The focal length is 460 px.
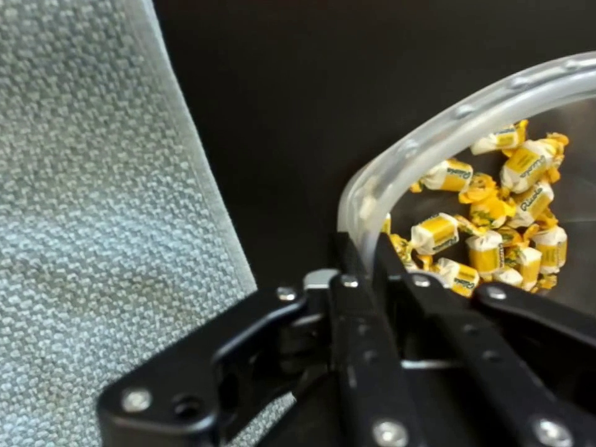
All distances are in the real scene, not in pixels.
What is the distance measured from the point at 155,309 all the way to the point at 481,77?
0.575ft

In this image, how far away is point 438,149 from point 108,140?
0.116 m

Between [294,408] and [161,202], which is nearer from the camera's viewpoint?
[294,408]

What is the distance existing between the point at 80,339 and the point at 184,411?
0.113 metres

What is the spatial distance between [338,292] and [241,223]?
3.04 inches

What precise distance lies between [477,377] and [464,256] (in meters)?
0.143

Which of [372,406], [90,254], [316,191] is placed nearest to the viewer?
[372,406]

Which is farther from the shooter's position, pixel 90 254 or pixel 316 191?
pixel 316 191

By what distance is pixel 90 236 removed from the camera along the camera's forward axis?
166 mm

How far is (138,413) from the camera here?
0.080m

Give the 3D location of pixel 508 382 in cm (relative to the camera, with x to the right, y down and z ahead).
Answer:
(3.7, 2.8, 8.2)

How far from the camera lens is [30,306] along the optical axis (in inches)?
6.59

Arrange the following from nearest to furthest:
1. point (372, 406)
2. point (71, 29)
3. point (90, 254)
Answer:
point (372, 406) < point (71, 29) < point (90, 254)

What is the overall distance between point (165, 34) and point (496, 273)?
17.5 centimetres

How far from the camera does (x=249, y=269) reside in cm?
19.7

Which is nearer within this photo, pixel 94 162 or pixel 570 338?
pixel 570 338

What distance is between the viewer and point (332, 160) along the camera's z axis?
196 mm

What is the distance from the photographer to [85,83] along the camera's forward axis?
15.0 cm

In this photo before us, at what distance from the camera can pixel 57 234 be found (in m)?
0.162

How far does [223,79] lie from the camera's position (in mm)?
170

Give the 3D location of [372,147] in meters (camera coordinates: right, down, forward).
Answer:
(0.032, -0.033, 0.200)

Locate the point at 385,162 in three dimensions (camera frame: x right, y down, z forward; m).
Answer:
(0.032, -0.023, 0.171)

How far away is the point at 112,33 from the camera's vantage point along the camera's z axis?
0.146 metres
